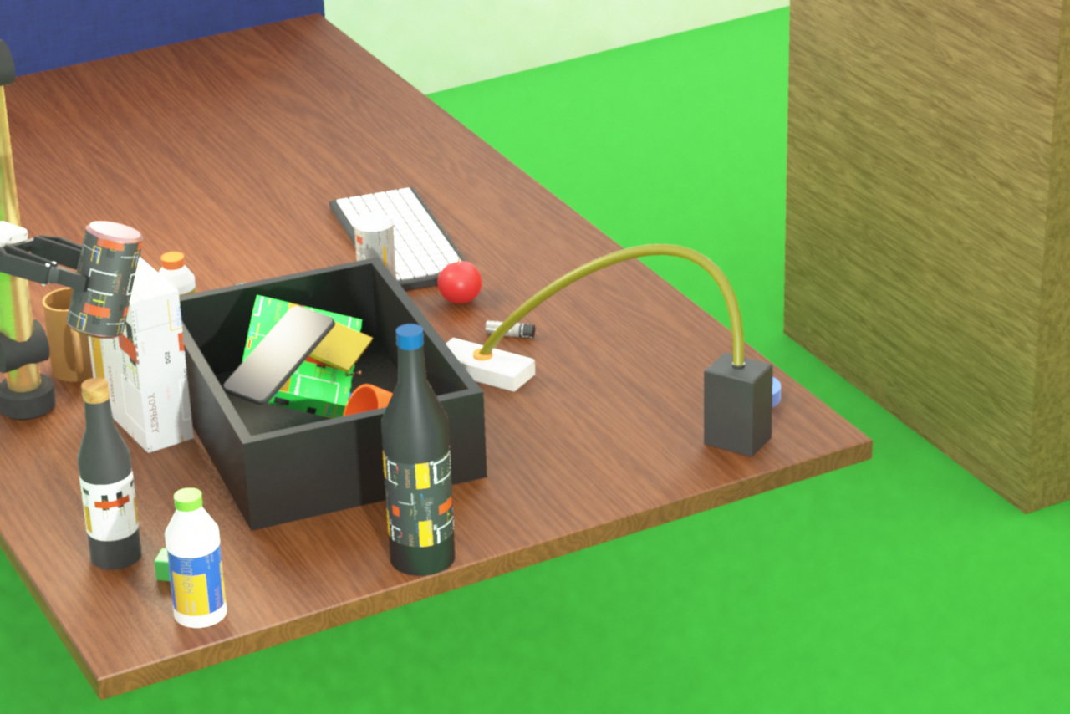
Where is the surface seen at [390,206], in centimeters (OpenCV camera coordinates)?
(-21.2, -22.2, 386.7)

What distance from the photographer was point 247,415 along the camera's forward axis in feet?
11.03

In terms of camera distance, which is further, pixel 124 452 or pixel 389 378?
pixel 389 378

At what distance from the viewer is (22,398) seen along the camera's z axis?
11.012 feet

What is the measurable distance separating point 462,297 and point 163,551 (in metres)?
0.72

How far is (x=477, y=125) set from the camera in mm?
5907

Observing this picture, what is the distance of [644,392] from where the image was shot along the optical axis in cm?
339.1

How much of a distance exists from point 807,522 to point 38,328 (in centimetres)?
155.5

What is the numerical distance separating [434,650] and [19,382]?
100.3 centimetres

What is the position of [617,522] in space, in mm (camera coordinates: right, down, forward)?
(98, 197, 3129)

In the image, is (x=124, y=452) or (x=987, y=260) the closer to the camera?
(x=124, y=452)

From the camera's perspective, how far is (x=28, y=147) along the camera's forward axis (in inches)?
162.74

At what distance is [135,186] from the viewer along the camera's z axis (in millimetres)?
3992

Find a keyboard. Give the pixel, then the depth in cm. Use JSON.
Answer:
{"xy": [412, 234], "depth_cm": 378.1}

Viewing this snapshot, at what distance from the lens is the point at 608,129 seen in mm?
5870

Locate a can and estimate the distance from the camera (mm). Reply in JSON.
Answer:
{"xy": [107, 279], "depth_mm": 2980}

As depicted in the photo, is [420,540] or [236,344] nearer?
[420,540]

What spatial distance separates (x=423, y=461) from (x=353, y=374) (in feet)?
1.24

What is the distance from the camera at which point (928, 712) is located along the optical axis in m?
3.94
